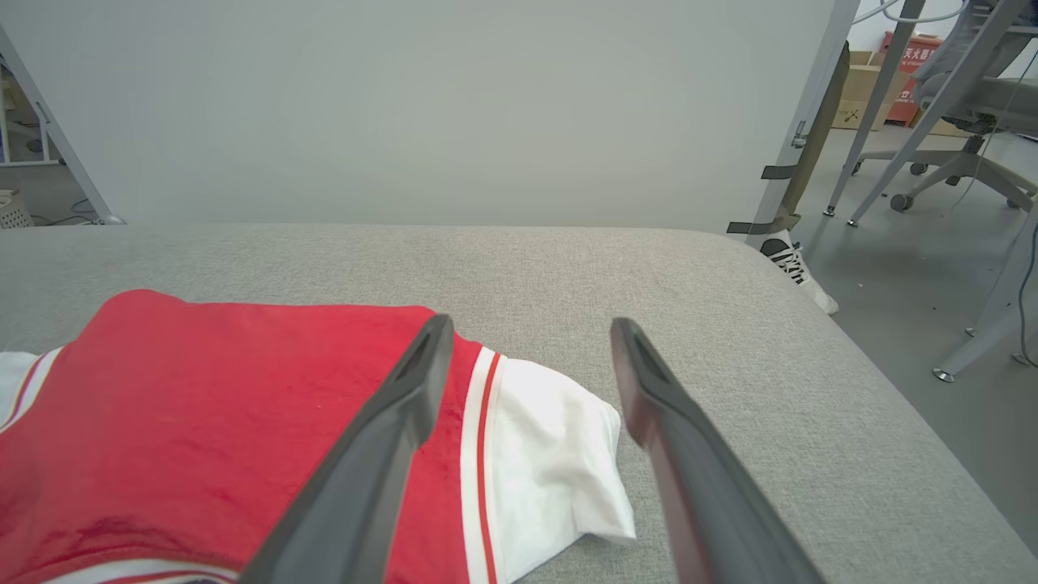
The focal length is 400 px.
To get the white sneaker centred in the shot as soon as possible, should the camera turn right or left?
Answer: right
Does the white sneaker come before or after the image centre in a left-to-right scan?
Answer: after
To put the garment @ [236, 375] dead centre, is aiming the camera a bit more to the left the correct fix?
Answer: yes
